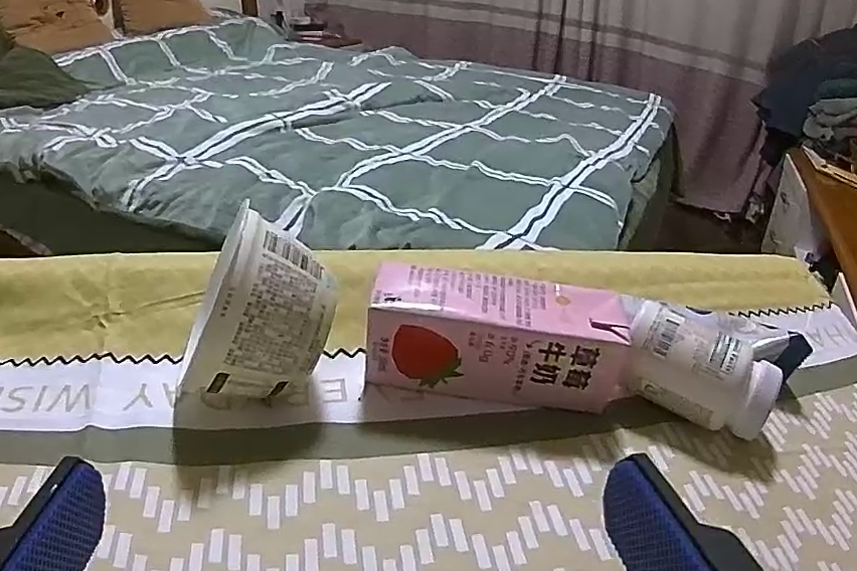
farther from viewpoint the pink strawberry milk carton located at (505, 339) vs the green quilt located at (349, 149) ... the green quilt
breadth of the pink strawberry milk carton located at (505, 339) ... 60 millimeters
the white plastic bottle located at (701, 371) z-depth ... 256 millimeters
